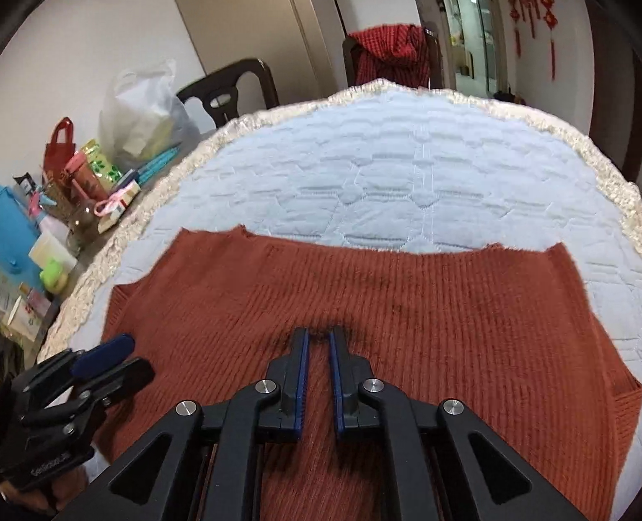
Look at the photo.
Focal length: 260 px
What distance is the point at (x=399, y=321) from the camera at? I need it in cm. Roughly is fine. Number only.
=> 12
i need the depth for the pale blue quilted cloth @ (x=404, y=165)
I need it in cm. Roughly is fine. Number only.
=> 23
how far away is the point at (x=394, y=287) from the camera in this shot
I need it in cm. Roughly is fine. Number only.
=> 13
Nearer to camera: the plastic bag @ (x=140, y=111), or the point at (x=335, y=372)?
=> point at (x=335, y=372)
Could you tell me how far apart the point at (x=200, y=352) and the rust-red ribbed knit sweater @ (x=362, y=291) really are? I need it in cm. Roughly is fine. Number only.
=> 10
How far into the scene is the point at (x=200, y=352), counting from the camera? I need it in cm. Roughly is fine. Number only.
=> 13
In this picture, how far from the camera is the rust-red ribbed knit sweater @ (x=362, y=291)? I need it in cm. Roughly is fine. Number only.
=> 13
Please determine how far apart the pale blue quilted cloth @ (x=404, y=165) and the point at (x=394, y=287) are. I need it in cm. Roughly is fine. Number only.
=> 15
